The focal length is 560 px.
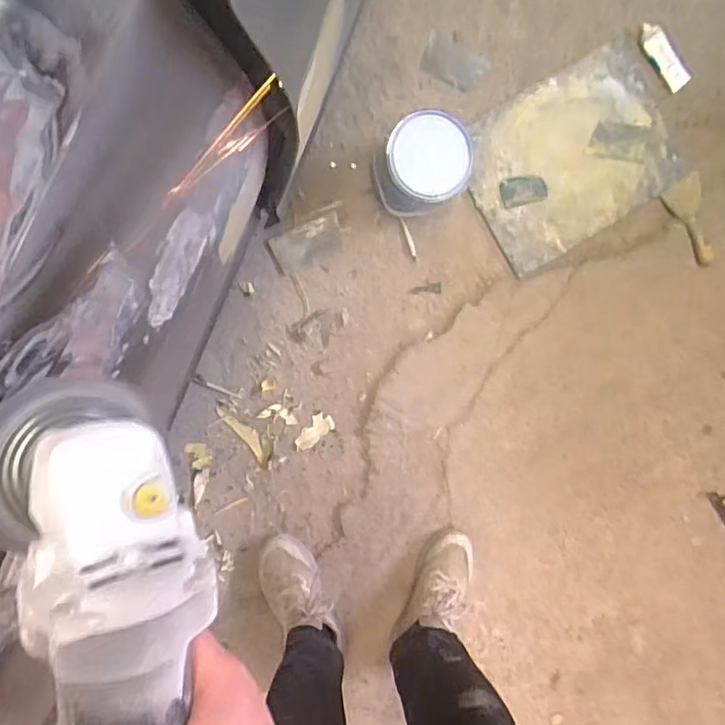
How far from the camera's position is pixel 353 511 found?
115.1cm

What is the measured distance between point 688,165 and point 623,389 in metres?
0.491

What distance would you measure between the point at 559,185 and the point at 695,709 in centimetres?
119.7

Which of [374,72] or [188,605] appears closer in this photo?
[188,605]

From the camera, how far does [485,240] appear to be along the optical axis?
45.12 inches

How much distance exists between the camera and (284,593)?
3.530 ft

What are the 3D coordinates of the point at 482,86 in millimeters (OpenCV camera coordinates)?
(241, -557, 1119)

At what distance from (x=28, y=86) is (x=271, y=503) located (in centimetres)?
101.7

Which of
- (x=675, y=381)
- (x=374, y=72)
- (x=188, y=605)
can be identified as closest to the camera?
(x=188, y=605)

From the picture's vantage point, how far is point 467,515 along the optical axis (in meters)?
1.162

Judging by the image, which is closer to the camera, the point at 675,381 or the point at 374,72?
the point at 374,72

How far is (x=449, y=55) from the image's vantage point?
111.7 cm

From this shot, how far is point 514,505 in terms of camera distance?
117.7 cm

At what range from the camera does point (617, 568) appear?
1.200 meters

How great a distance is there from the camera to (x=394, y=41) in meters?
1.085

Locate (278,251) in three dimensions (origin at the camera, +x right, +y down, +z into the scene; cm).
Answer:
(-16.6, -21.8, 109.3)

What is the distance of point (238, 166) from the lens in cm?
43.0

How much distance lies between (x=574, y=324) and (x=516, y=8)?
0.651 meters

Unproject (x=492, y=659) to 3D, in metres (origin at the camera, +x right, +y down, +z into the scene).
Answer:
(0.276, 0.633, 1.184)

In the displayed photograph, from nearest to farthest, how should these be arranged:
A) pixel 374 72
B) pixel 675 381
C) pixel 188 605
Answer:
pixel 188 605
pixel 374 72
pixel 675 381

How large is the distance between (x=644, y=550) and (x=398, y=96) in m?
1.083

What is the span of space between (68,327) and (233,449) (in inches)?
33.52

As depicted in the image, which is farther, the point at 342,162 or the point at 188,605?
the point at 342,162
